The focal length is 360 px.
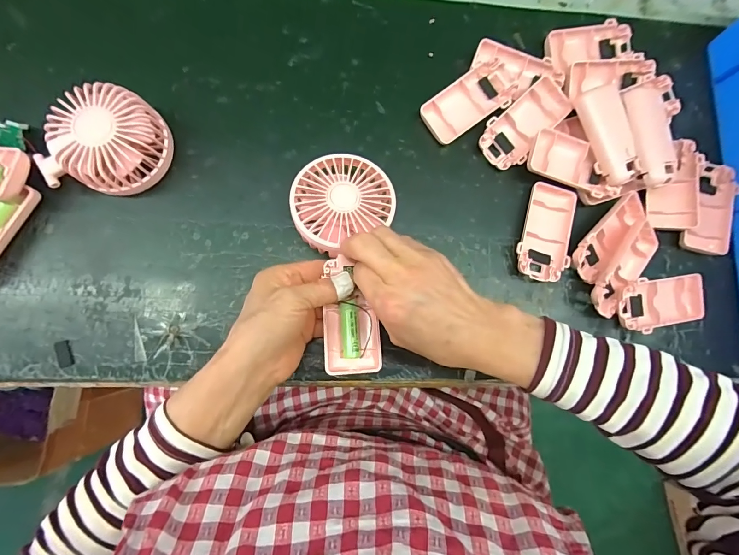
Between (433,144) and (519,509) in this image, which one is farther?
(433,144)

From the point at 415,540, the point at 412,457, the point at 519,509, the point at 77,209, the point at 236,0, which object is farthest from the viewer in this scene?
the point at 236,0

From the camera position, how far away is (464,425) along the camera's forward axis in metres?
0.397

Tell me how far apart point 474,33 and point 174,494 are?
0.482 m

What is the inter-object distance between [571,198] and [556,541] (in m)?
0.296

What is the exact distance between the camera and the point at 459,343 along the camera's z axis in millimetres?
242

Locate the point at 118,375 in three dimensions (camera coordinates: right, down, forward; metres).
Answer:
(-0.220, 0.086, 0.315)

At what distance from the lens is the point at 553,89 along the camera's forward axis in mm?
360

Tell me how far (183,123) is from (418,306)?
0.290m

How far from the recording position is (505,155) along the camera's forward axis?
36.7cm

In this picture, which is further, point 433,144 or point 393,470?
point 433,144

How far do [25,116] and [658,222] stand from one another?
24.80 inches

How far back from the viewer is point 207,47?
0.359 meters

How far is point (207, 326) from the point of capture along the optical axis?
12.83 inches

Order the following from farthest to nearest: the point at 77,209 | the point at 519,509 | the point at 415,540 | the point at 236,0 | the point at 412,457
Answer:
the point at 236,0, the point at 77,209, the point at 412,457, the point at 519,509, the point at 415,540

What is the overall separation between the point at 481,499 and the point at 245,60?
0.425m

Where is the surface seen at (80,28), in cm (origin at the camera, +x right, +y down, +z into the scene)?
(-27.6, -23.8, 34.4)

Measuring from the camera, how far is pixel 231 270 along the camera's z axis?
336 mm

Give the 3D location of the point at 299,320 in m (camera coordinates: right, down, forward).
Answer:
(-0.051, 0.031, 0.263)

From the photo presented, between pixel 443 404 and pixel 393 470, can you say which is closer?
pixel 393 470

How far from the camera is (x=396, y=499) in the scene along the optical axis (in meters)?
0.200

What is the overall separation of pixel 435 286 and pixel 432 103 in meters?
0.213

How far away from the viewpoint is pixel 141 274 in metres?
0.328
